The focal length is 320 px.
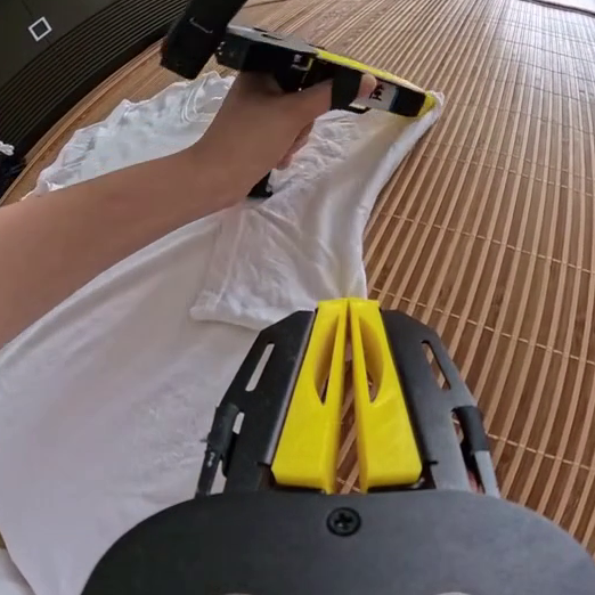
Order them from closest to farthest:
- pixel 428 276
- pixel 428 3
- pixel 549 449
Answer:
pixel 549 449 → pixel 428 276 → pixel 428 3

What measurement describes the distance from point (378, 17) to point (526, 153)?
1.734 ft

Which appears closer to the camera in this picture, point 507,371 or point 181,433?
point 507,371

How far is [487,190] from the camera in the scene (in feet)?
0.866

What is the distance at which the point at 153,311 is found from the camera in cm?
34.0

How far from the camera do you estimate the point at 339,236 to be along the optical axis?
0.976ft

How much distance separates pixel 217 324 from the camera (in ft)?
1.000

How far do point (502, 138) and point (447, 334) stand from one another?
0.804 feet

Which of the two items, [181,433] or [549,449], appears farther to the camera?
[181,433]

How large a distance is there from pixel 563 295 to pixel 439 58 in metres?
0.424

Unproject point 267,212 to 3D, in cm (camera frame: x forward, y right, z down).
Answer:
(34.4, -3.5, -9.2)

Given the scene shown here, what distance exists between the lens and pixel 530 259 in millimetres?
223

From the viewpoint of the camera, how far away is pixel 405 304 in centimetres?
24.9

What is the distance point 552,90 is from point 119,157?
2.479ft

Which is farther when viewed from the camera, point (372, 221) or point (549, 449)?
point (372, 221)

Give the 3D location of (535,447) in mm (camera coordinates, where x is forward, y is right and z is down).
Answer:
(168, 157, 109)

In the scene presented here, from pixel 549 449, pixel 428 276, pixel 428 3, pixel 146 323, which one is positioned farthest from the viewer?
pixel 428 3

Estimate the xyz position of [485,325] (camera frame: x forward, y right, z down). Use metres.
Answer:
(0.217, 0.142, 0.024)

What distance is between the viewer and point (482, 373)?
204mm

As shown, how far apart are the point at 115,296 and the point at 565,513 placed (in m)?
0.487

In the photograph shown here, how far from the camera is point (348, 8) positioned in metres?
0.588

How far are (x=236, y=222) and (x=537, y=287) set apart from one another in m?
0.308

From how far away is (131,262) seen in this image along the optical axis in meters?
0.383
